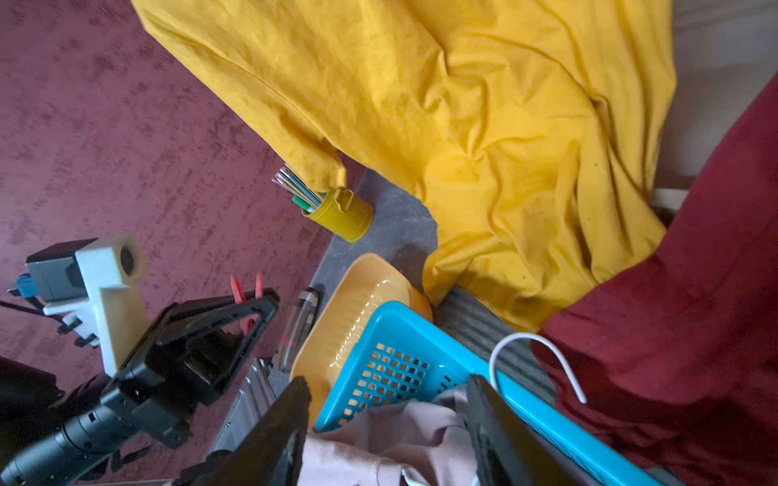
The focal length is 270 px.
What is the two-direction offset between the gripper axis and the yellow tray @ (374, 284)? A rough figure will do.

Left: 2 cm, down: 19 cm

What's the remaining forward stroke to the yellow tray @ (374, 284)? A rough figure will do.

Around 32 cm

